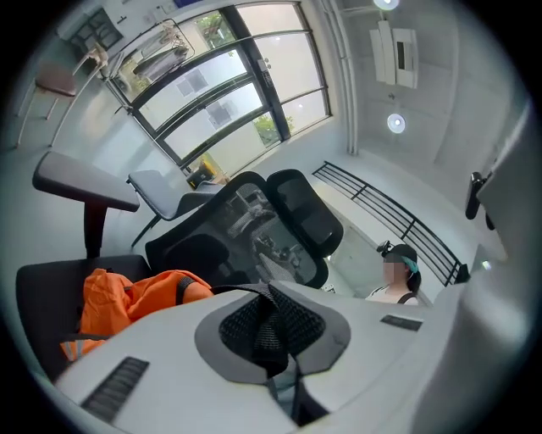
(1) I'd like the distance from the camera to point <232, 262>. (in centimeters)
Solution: 37.0
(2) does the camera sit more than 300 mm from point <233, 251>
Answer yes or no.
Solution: yes
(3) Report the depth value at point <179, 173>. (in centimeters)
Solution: 209.5
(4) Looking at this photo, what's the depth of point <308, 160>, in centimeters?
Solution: 329.7
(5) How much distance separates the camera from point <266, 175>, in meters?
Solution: 2.990
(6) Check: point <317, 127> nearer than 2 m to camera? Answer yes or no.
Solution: no
